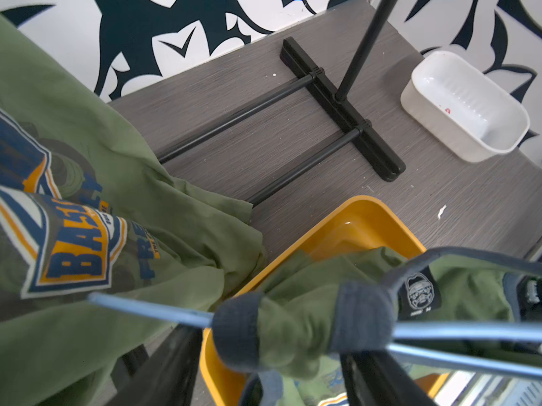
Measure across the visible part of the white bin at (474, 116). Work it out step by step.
Actual size ~ 18.1 cm
Edges: (439, 139), (489, 78)
Size in the image = sqrt((489 - 439)**2 + (139 - 78)**2) = 79 px
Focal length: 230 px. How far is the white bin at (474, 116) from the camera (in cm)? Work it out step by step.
Distance = focal length * actual size / size in the image = 230 * 18.1 / 79 = 52.7 cm
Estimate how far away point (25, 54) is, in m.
0.199
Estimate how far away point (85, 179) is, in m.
0.254
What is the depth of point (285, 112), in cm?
51.0
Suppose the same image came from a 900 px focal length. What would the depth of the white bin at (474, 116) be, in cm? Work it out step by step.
Distance = focal length * actual size / size in the image = 900 * 18.1 / 79 = 206.2 cm
